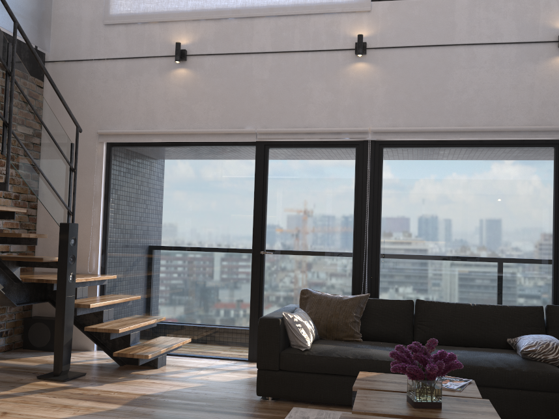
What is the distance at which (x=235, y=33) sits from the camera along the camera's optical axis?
5498 mm

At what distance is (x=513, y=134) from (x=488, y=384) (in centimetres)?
223

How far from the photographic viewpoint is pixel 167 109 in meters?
5.61

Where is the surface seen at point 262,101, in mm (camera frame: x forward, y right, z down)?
(5393, -159, -1006)

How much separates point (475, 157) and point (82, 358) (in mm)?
3942

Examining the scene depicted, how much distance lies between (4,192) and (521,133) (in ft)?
15.2

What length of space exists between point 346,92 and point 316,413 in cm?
284

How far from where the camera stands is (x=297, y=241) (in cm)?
531

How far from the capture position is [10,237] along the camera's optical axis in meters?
4.53

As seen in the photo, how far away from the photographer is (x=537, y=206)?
15.9 ft

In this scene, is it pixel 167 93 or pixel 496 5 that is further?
pixel 167 93

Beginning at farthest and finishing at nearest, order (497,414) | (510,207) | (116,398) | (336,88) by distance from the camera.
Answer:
(336,88) → (510,207) → (116,398) → (497,414)

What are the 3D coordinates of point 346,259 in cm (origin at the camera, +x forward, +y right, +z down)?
(520, 60, 46)

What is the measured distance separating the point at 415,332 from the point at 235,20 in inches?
129

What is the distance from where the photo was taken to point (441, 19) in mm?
5065

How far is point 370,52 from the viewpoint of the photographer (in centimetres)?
519

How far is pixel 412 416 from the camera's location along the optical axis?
8.23 feet

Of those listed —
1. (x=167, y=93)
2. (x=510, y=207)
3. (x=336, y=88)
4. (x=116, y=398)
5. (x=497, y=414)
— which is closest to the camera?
(x=497, y=414)

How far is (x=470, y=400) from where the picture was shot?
9.17 feet

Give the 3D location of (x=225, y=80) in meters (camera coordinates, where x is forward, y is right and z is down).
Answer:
(5.49, -0.51, -1.22)

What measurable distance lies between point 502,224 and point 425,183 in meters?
0.74

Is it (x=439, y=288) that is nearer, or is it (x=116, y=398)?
(x=116, y=398)

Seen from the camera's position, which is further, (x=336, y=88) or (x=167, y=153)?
(x=167, y=153)
